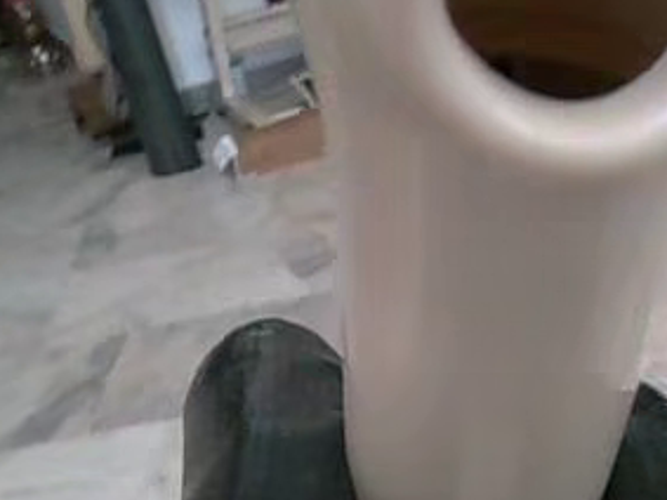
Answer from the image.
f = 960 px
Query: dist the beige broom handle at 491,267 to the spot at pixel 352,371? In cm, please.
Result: 1.6cm.
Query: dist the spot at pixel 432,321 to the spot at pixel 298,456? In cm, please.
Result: 2.0cm.
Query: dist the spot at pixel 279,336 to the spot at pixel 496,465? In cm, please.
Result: 3.6cm.
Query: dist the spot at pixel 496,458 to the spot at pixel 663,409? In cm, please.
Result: 2.5cm.
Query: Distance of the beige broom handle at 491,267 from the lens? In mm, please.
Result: 57mm.
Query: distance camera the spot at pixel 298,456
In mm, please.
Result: 74mm.
